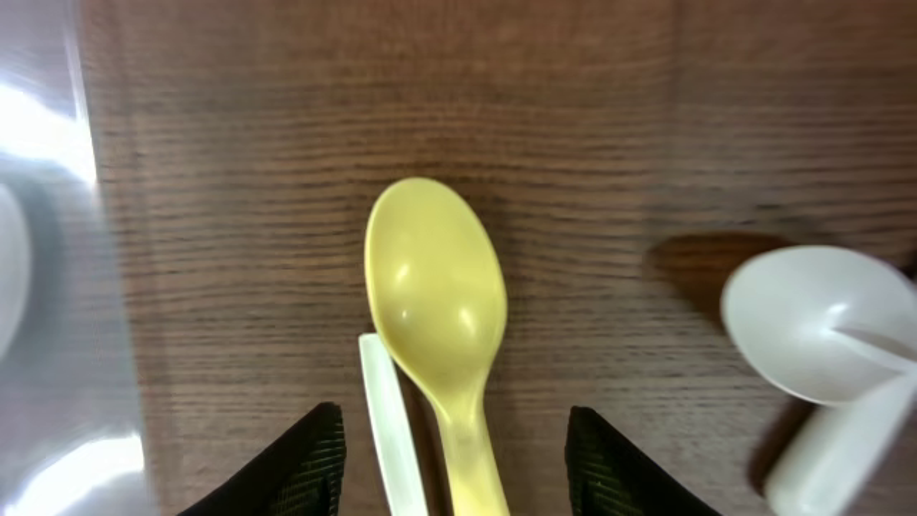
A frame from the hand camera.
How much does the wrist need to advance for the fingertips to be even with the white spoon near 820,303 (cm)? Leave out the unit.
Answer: 3.1
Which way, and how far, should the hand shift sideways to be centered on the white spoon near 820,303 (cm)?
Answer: right by 9.4
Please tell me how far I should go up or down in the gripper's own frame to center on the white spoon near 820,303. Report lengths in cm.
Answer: up by 1.1
